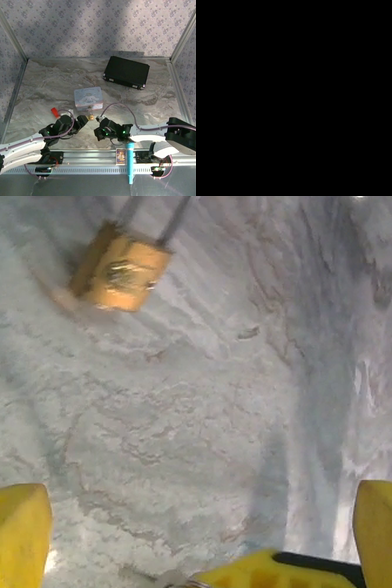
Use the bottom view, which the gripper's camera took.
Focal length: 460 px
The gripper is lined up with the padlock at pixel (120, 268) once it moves 2.5 cm left and 2.8 cm up.
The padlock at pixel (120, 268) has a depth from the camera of 14.4 cm.
